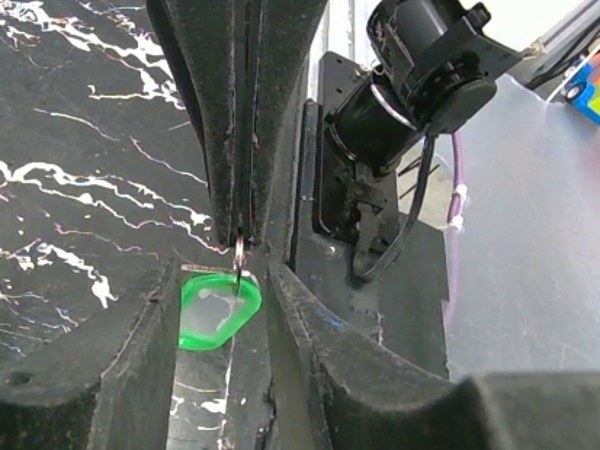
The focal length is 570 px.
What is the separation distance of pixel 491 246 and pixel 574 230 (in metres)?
0.14

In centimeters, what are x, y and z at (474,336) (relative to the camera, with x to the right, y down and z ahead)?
(12.3, 7.9, 42.8)

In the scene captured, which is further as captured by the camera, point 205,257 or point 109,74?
point 109,74

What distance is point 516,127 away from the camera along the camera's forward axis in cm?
63.2

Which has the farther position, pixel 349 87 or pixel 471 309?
pixel 349 87

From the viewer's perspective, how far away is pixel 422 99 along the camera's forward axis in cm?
37.4

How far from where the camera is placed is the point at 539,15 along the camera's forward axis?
13.10 inches

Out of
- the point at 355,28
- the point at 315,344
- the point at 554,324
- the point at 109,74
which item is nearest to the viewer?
the point at 315,344

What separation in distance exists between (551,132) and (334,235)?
1.265 ft

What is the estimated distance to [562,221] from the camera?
57.8 centimetres

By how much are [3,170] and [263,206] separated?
220 millimetres

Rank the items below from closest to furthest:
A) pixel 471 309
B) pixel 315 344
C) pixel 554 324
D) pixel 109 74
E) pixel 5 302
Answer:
pixel 315 344 < pixel 5 302 < pixel 109 74 < pixel 471 309 < pixel 554 324

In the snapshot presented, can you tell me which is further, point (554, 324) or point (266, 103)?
point (554, 324)

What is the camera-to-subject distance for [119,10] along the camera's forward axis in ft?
1.34

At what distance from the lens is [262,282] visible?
35.5cm

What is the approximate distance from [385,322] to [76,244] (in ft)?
0.68

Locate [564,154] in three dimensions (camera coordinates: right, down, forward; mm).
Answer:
(286, -77, 654)

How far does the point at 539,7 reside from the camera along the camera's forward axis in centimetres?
32.9

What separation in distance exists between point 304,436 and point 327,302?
0.30 m

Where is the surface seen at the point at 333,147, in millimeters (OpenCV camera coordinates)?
(25, -60, 440)

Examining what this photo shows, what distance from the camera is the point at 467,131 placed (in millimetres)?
575

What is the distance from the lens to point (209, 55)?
0.12 meters

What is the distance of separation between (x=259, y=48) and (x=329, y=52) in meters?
0.41
